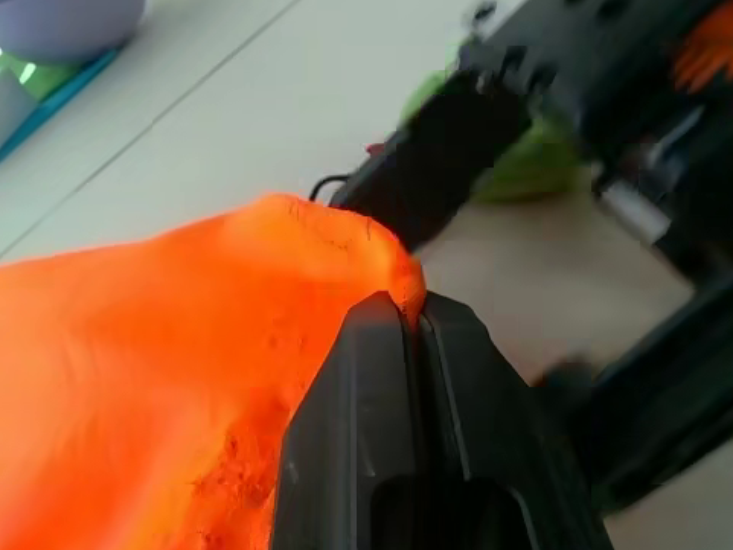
1. Tell me which of the point at (121, 471) and the point at (380, 441) sits nearer to the lens.
Closer: the point at (380, 441)
2. I'm trying to tell which is farther from the camera, the point at (113, 444) or the point at (5, 104).
The point at (5, 104), by depth.
3. Find the depth of the point at (535, 51). (Unit: cm) Roughly is fine.
Close to 10cm.
4. Between the point at (380, 441) and the point at (121, 471), how far is it? (Unit: cm) Roughly is fine.
Just about 7cm.
5. Need depth of the point at (208, 87) from the camera. (Unit: cm) Roughly is fine.
Estimated at 33cm.
